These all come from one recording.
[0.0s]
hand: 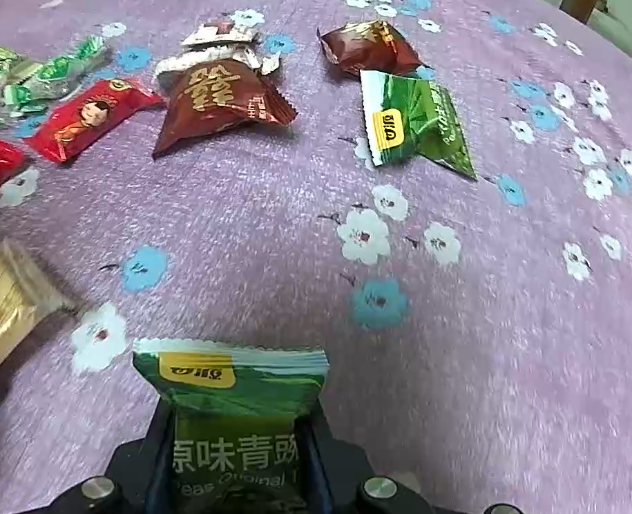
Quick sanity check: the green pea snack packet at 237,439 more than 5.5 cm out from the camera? Yep.
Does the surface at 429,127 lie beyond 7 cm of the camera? Yep.
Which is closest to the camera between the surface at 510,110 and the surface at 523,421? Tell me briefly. The surface at 523,421 is the nearer one.
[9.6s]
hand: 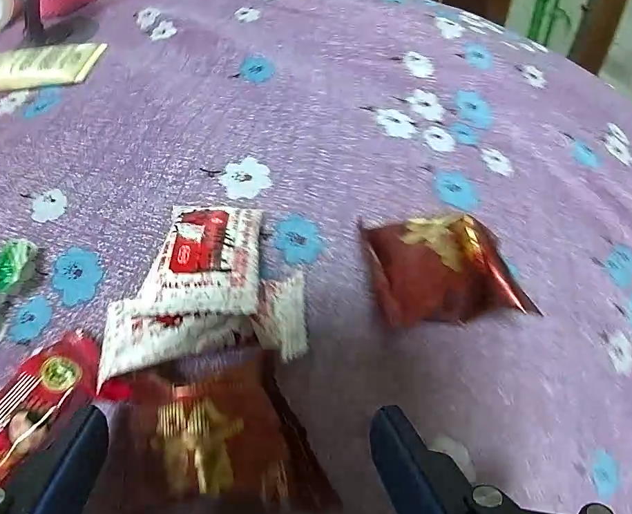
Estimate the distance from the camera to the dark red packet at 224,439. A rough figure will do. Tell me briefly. The dark red packet at 224,439 sits about 9 cm away.
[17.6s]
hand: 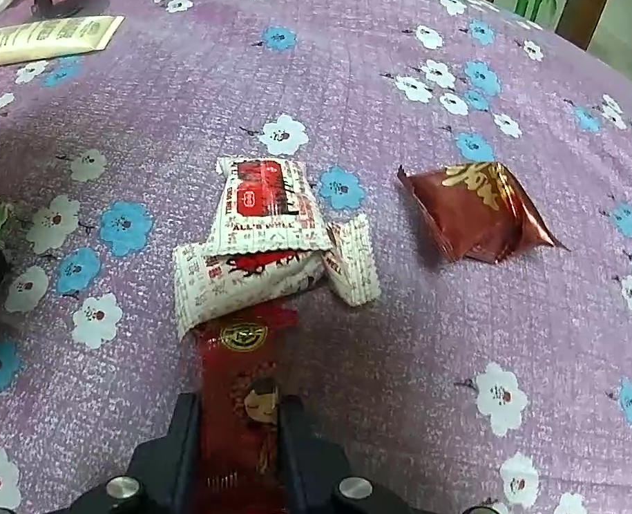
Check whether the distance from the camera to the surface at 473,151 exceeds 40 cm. Nope.
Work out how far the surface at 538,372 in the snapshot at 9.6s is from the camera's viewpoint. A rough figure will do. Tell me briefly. I'd say 14 cm.
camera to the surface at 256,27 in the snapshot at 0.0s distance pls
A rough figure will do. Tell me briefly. About 24 cm from the camera.
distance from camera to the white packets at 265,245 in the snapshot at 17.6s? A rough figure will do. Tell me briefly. I'd estimate 12 cm.
